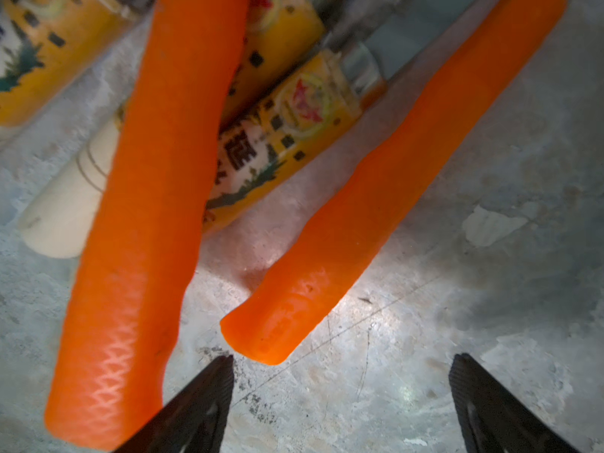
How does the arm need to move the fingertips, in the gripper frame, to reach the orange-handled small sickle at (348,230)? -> 0.3 centimeters to the right, then 5.0 centimeters up, then 1.0 centimeters forward
